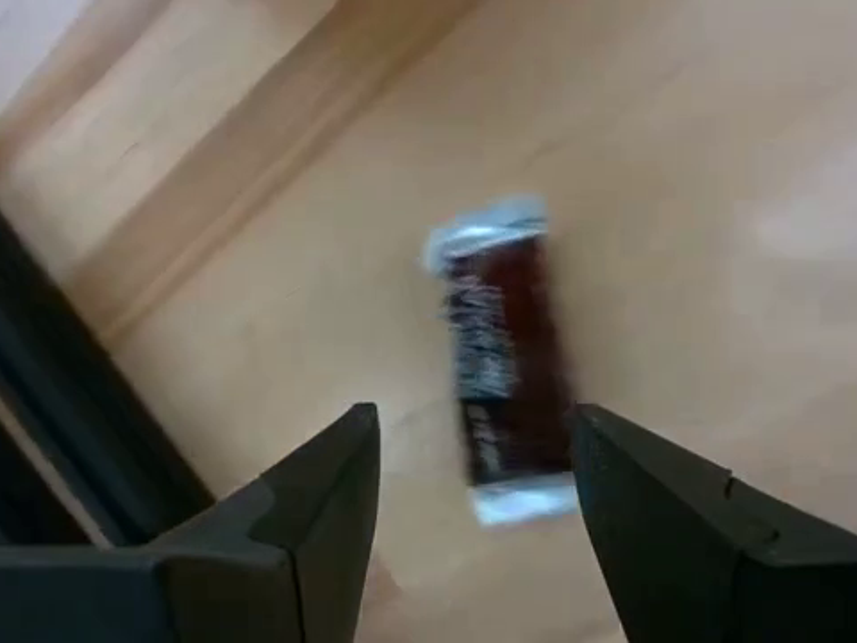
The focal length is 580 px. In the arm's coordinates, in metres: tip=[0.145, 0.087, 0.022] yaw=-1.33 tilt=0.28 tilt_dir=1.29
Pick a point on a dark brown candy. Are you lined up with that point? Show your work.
Dark brown candy: at (500, 377)
Spot straight below the gripper: (492, 393)
Offset right in the image: about 0.001 m
Offset up in the image: about 0.004 m
Image right, in the arm's axes = (cos(yaw), sin(yaw)) = (cos(-1.33), sin(-1.33)) = (0.238, -0.971)
Image up, in the arm's axes = (-sin(yaw), cos(yaw)) = (0.971, 0.238)
Move = offset right * image right + offset up * image up = 0.001 * (0.238, -0.971) + 0.004 * (0.971, 0.238) = (0.004, 0.000) m
New position = tip + move = (0.145, 0.087) + (0.004, 0.000) = (0.149, 0.087) m
Length of the move = sqrt(0.004^2 + 0.000^2) = 0.004 m
Lined up (within 0.02 m)? 0.004 < 0.02, so yes
